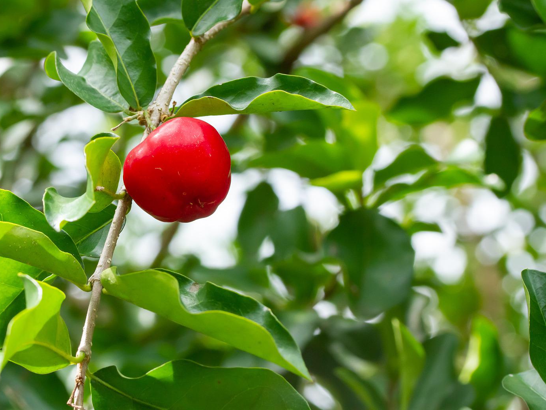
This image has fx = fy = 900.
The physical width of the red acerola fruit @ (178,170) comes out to 0.9 inches.
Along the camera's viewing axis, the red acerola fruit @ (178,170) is 7.3 inches out.
